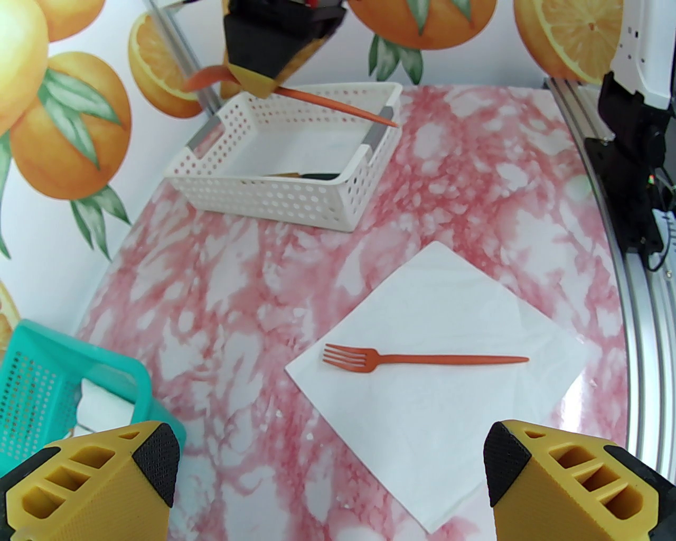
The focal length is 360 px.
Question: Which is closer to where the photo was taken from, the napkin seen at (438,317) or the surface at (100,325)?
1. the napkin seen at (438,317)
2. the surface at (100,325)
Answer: 1. the napkin seen at (438,317)

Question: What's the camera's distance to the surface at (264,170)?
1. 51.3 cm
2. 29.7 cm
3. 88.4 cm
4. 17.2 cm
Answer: 1. 51.3 cm

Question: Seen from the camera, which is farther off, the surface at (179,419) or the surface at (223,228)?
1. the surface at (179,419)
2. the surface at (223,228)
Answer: 2. the surface at (223,228)

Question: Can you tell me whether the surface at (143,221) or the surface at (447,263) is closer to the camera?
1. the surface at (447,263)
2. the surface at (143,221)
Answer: 1. the surface at (447,263)

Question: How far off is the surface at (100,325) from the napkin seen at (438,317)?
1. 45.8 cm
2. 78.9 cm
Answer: 1. 45.8 cm

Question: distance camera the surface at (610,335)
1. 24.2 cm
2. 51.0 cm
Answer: 1. 24.2 cm

